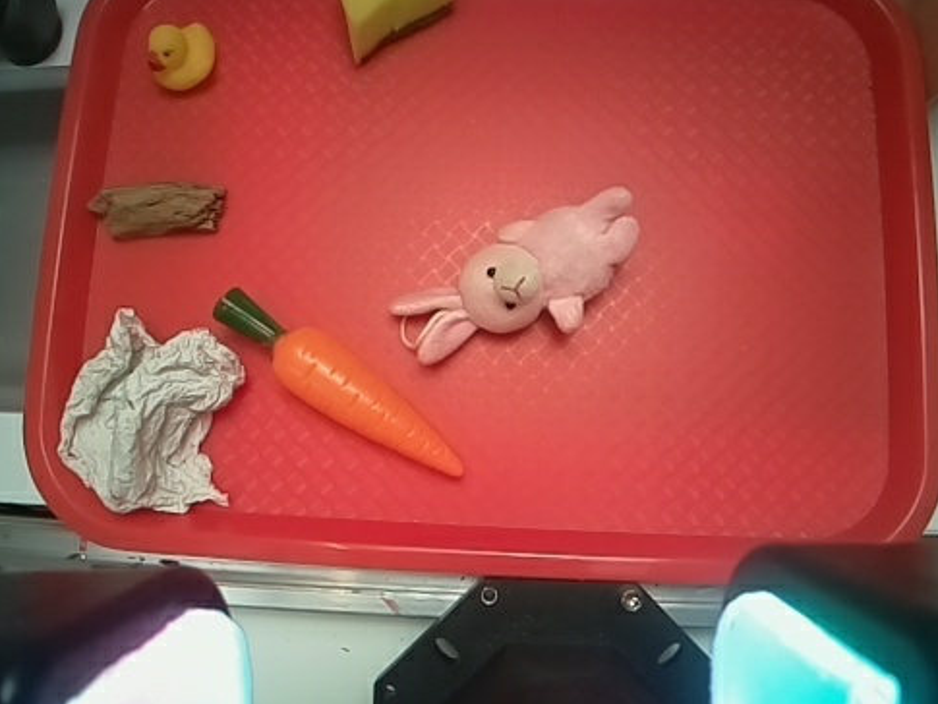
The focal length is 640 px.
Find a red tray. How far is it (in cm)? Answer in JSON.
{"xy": [743, 445], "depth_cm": 29.4}
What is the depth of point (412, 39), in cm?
31.6
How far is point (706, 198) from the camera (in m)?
0.30
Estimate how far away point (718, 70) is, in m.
0.31
